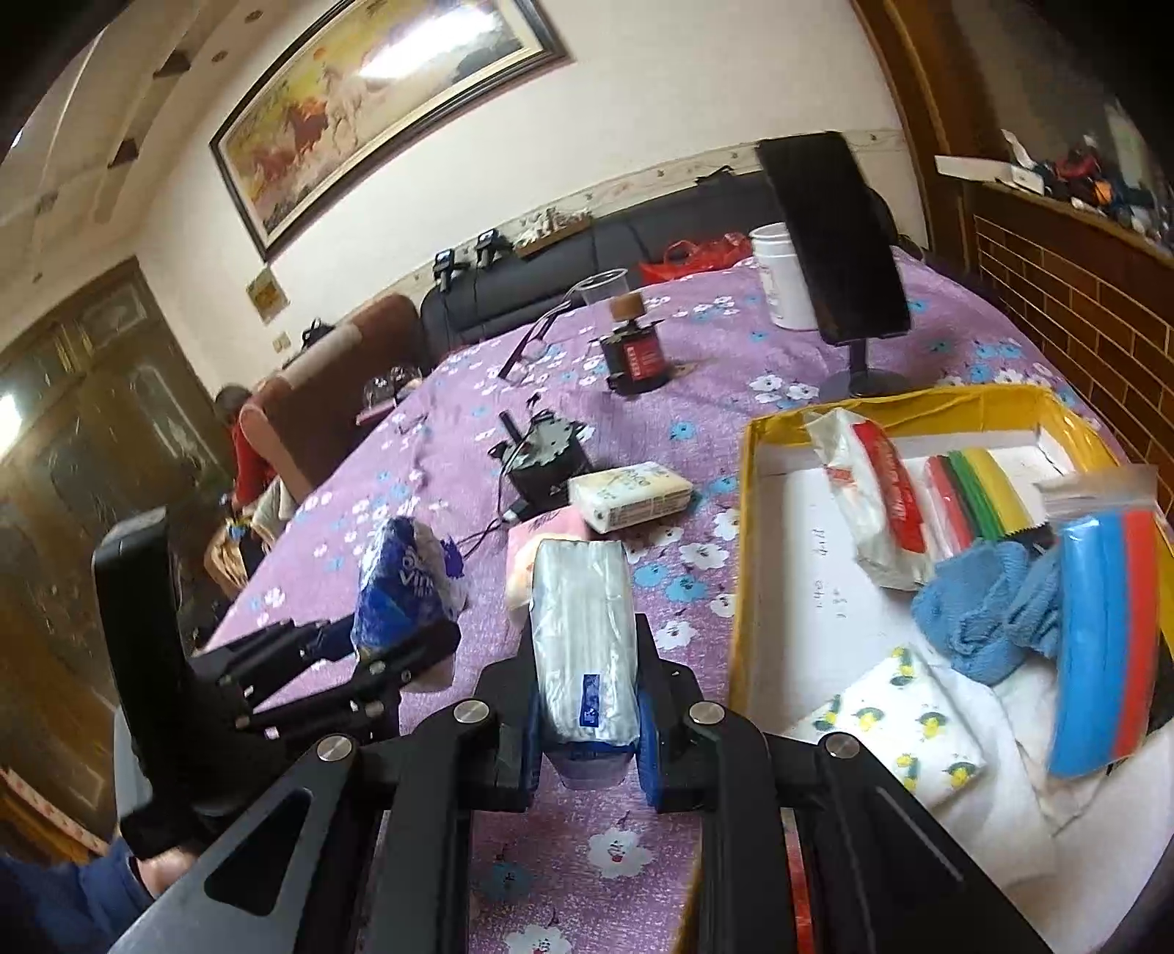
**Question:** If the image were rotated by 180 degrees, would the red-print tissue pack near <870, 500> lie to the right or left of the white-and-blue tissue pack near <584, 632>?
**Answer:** Left

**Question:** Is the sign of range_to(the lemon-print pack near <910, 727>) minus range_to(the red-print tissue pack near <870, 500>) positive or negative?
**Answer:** Negative

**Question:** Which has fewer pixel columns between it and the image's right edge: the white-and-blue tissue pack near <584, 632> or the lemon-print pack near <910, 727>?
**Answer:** The lemon-print pack

